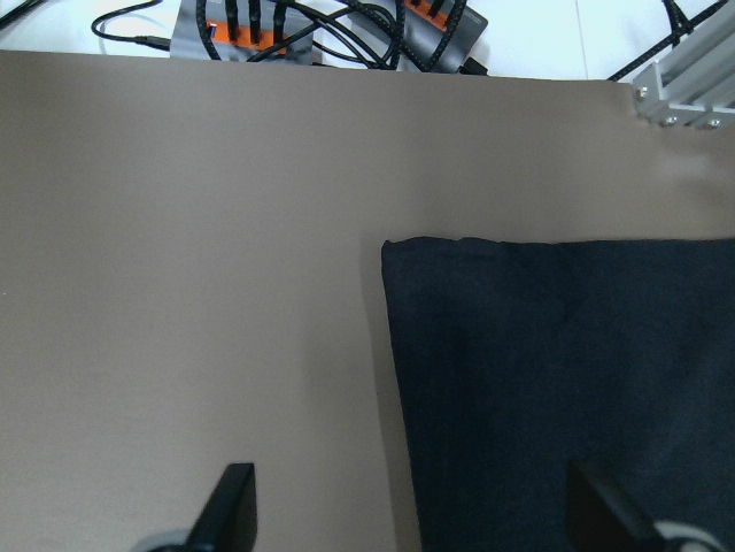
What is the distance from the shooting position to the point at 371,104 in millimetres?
341

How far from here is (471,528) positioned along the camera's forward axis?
279 mm

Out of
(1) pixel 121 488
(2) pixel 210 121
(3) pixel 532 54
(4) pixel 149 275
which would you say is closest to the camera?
(1) pixel 121 488

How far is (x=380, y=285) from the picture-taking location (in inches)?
12.30

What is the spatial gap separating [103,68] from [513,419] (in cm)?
31.3

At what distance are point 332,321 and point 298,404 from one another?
0.161 ft

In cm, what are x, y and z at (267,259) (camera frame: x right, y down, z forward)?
(-5.8, -1.1, 30.5)

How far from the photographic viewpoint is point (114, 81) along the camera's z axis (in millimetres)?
315

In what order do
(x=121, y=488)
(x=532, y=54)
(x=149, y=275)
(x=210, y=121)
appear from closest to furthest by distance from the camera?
1. (x=121, y=488)
2. (x=149, y=275)
3. (x=210, y=121)
4. (x=532, y=54)

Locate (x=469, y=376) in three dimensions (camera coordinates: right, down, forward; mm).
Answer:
(57, 55, 302)

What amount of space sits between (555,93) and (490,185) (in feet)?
0.278

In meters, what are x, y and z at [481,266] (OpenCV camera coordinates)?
(0.069, -0.008, 0.324)

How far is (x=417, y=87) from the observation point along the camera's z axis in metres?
0.348

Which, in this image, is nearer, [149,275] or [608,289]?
[149,275]

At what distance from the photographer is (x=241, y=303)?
29.5 centimetres

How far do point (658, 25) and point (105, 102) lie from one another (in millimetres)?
472

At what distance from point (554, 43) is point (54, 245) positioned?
416 mm

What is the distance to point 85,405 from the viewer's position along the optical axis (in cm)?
26.7

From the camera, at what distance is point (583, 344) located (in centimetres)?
32.0

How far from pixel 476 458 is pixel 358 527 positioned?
0.072m

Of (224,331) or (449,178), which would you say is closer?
(224,331)

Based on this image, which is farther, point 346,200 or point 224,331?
point 346,200

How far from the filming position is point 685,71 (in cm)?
33.3
